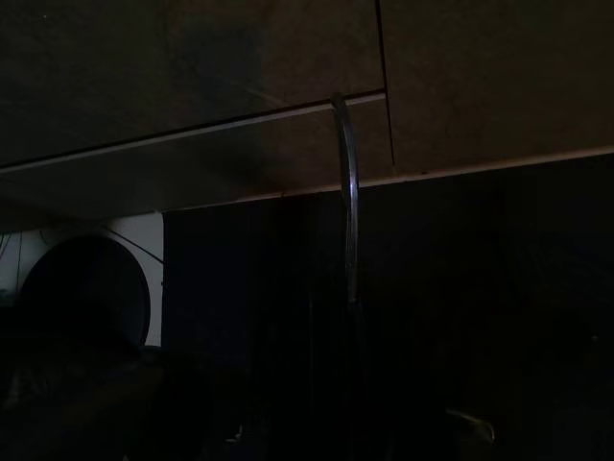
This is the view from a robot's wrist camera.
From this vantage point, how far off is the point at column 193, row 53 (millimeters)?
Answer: 280 mm.
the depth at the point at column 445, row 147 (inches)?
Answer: 19.3 in.
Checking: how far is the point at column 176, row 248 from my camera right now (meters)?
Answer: 0.748 m.
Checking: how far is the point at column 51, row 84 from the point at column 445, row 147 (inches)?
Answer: 16.5 in.
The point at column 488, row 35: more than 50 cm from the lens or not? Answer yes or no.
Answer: No.
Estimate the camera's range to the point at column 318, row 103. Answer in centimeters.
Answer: 36.2 cm.
